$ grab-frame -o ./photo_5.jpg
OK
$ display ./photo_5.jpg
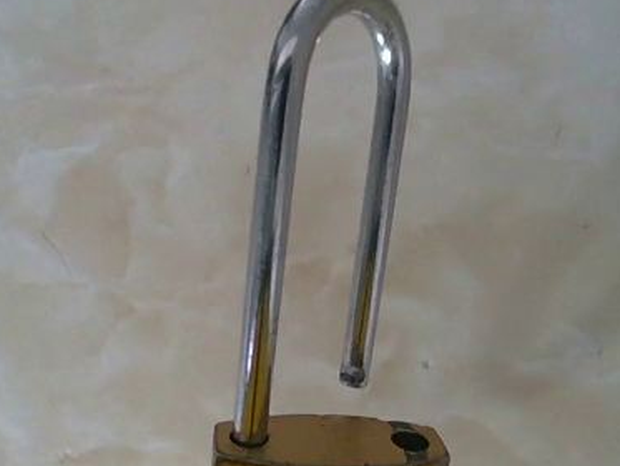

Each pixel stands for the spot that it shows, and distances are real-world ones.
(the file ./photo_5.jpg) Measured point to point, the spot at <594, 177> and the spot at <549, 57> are 0.021 meters apart.
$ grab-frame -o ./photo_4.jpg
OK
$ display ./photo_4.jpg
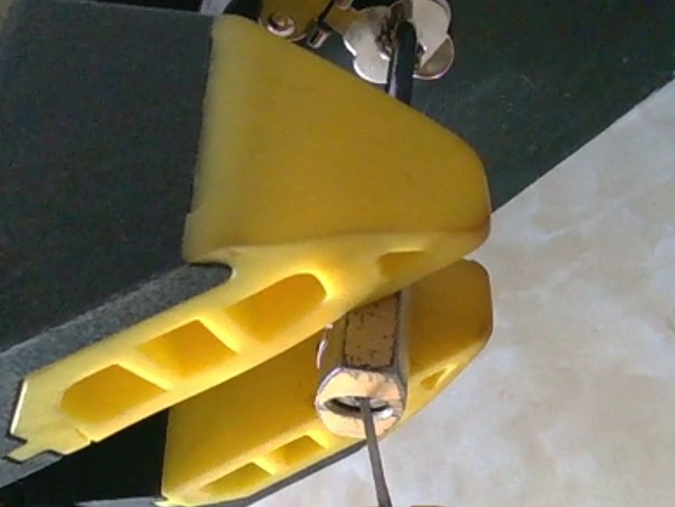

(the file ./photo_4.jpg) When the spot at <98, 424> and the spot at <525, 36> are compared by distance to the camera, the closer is the spot at <98, 424>.
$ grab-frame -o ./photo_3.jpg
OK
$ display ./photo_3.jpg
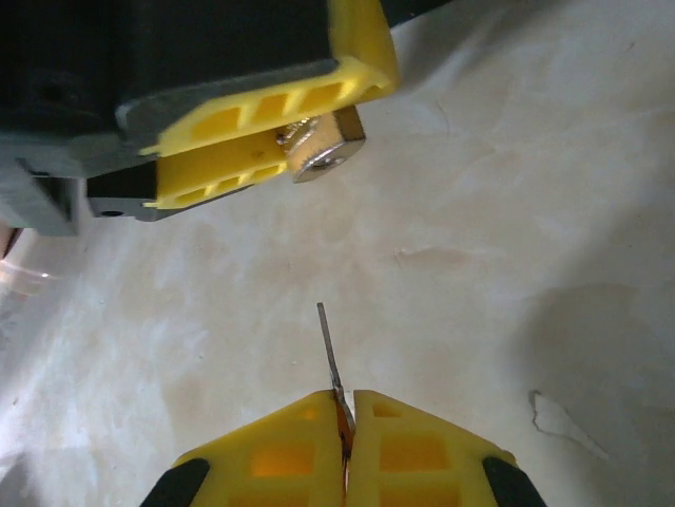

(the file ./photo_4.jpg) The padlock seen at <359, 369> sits 0.086 meters from the camera.
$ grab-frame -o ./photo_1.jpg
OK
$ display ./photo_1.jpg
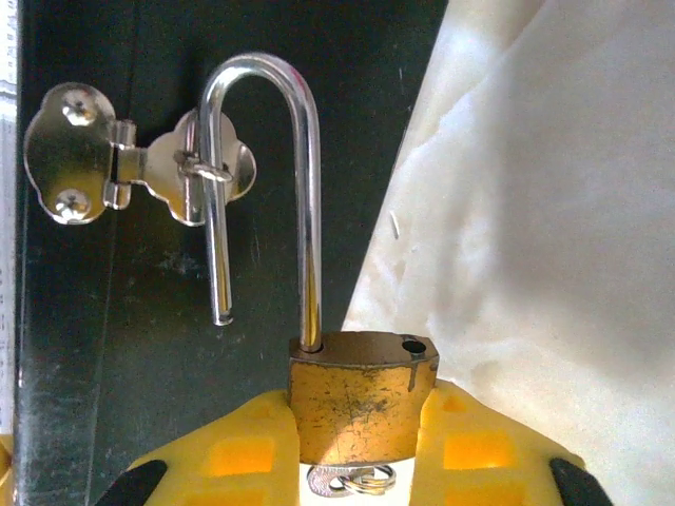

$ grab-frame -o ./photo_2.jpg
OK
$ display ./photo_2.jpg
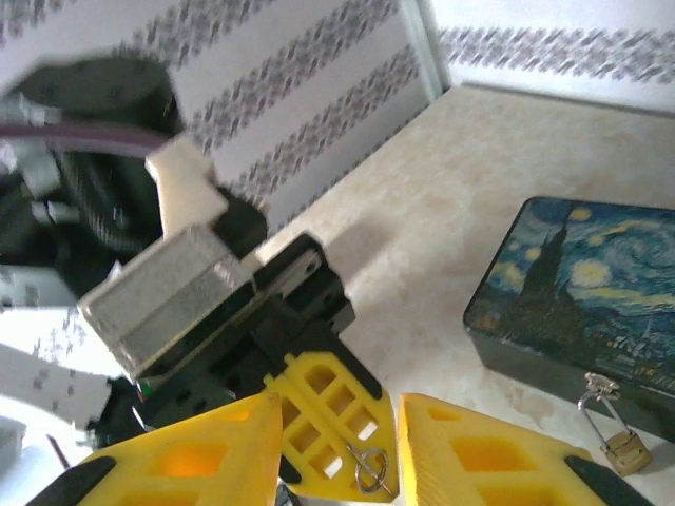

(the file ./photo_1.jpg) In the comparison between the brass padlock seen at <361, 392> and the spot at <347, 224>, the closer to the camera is the brass padlock seen at <361, 392>.
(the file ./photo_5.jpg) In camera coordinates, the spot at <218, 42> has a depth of 0.128 meters.
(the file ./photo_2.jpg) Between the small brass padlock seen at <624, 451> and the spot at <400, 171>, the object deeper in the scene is the spot at <400, 171>.
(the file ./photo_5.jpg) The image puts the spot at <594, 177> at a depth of 0.107 meters.
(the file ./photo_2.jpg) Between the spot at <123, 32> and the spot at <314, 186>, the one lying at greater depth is the spot at <314, 186>.
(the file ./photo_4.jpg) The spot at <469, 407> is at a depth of 0.170 meters.
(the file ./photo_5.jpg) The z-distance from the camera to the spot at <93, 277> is 0.136 meters.
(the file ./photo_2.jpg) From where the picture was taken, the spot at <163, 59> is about 0.613 meters away.
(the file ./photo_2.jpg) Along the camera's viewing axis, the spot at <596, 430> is 0.335 meters out.
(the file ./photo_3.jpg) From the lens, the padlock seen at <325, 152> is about 0.102 meters away.
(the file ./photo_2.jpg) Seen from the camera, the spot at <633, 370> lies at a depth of 0.299 meters.
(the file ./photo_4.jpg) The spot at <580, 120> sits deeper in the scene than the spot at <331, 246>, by 0.078 meters.
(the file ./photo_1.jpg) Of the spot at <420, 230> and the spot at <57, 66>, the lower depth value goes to the spot at <57, 66>.
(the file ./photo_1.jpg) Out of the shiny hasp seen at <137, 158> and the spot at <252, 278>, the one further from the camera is the spot at <252, 278>.
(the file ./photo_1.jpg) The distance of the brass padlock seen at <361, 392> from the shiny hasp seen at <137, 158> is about 0.067 meters.
